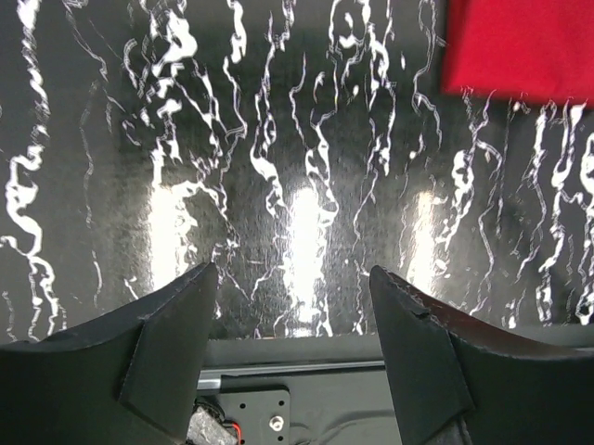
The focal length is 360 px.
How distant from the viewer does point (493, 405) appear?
60 mm

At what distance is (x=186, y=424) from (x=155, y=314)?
0.147 feet

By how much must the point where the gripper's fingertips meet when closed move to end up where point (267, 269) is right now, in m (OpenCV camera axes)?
(-0.029, 0.025, 0.219)

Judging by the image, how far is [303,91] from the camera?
0.36m

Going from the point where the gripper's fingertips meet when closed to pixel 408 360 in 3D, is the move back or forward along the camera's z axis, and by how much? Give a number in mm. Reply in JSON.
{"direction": "back", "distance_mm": 47}

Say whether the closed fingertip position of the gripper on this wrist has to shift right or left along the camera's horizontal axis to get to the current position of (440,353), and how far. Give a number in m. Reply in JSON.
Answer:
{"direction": "right", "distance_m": 0.034}

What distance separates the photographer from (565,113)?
412mm

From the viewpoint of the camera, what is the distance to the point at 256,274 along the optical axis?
367 millimetres

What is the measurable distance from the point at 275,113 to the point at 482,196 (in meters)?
0.25

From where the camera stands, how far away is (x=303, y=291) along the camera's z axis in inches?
14.88

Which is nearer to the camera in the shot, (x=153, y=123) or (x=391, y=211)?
(x=153, y=123)

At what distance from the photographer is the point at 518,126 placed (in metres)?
0.40

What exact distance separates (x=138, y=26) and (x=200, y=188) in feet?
0.51

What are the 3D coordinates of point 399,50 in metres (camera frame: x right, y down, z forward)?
(0.104, -0.181, 0.369)

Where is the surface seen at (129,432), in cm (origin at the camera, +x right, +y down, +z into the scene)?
(-3.5, 4.3, 7.5)

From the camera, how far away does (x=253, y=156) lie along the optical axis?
1.161ft

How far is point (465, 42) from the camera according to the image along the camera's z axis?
36.5cm

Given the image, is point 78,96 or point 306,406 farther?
point 306,406

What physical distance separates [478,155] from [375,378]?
274 millimetres

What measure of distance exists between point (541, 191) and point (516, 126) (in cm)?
8.3

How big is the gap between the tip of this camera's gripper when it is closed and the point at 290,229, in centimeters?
22.0

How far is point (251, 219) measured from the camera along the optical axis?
0.36 meters

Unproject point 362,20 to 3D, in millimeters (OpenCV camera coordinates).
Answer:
(64, -205, 359)

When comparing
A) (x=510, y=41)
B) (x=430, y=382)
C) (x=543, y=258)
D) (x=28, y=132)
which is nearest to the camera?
(x=430, y=382)

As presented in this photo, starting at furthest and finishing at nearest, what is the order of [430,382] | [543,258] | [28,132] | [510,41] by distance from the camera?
[543,258], [510,41], [28,132], [430,382]

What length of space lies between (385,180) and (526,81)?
0.18 meters

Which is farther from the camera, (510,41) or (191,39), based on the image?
(510,41)
